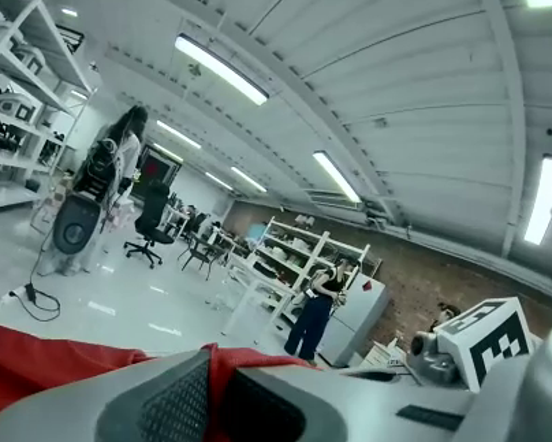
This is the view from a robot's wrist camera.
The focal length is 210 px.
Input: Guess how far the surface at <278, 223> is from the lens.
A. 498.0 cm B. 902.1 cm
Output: A
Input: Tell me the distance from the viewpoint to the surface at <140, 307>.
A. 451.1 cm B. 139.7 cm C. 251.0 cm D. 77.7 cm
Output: B
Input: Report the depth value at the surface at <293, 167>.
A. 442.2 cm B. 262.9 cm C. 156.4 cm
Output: A
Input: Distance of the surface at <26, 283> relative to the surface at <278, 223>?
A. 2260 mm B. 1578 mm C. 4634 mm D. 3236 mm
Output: C
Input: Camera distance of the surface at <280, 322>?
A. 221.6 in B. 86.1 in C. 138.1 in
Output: C
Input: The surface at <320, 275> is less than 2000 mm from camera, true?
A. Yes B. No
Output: B
